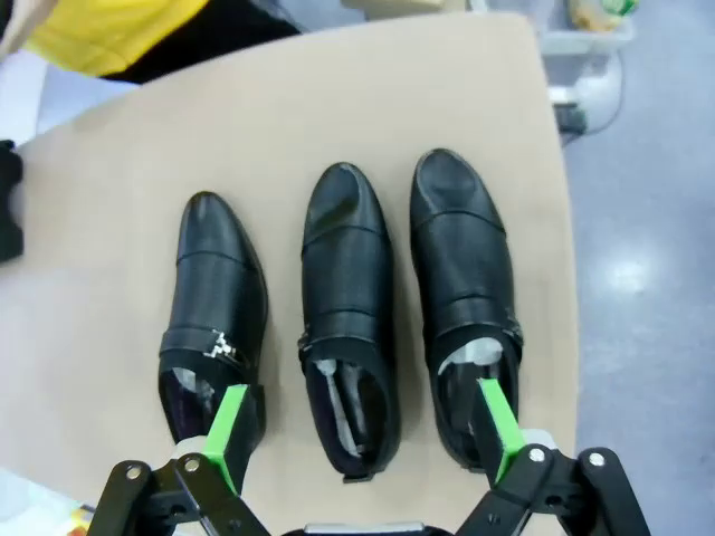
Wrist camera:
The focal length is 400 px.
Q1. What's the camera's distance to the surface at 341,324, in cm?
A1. 30.2cm.

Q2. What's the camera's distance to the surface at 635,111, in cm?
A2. 110.0cm.

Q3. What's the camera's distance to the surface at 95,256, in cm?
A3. 44.6cm.

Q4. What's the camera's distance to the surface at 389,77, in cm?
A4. 37.2cm.

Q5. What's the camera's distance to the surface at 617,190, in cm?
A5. 112.8cm.

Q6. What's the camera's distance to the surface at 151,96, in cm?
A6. 42.3cm.

